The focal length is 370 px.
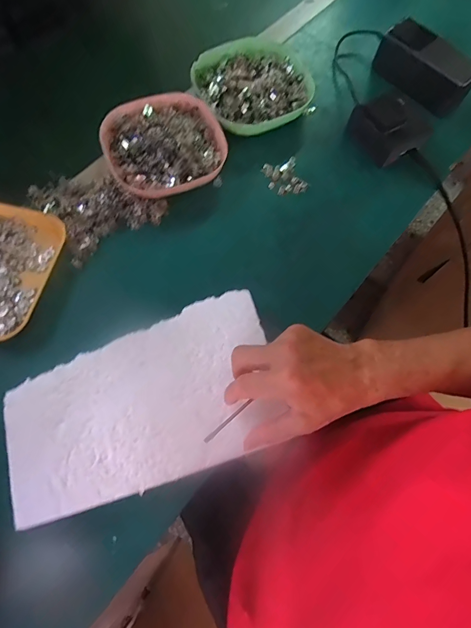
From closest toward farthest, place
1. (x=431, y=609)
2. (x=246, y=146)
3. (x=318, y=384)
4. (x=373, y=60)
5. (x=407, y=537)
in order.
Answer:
1. (x=431, y=609)
2. (x=407, y=537)
3. (x=318, y=384)
4. (x=246, y=146)
5. (x=373, y=60)

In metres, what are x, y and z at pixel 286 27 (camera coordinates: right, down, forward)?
(0.077, -0.430, 0.554)

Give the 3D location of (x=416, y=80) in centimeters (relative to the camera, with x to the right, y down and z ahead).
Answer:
(23.8, -30.8, 48.8)

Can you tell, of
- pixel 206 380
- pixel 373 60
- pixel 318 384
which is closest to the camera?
pixel 318 384

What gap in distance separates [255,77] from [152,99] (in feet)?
0.443

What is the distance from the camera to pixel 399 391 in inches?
12.10

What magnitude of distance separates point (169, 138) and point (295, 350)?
0.288m

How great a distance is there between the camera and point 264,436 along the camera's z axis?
0.314 m

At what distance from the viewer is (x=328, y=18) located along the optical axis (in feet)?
1.821

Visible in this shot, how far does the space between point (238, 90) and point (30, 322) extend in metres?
0.366

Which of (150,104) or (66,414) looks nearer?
(66,414)

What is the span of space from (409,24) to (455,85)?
0.103 m

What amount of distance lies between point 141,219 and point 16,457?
268 mm

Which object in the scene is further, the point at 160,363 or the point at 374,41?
the point at 374,41

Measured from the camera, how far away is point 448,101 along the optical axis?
47.6 cm

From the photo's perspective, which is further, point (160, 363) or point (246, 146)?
point (246, 146)

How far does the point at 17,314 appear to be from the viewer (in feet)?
1.219

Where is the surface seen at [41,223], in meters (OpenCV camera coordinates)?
(-0.213, -0.100, 0.407)

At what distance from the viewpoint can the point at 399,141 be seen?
1.494ft

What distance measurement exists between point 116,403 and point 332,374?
194 mm

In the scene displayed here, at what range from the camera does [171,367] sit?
355 mm

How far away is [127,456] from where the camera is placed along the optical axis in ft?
1.061

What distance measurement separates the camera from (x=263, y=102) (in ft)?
1.522
